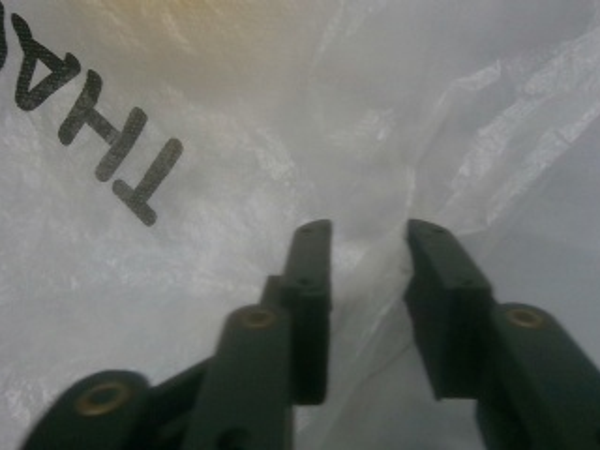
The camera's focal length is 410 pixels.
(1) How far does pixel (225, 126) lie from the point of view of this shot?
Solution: Depth: 16.7 centimetres.
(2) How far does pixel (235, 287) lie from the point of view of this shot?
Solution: Depth: 14.4 centimetres.
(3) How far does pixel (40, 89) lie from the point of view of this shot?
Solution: Depth: 18.8 centimetres.
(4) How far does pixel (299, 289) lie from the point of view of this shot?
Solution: Depth: 7.5 centimetres.
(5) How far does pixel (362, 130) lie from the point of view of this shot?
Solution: Depth: 15.2 centimetres.
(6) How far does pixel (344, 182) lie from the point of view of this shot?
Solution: Depth: 14.4 centimetres.
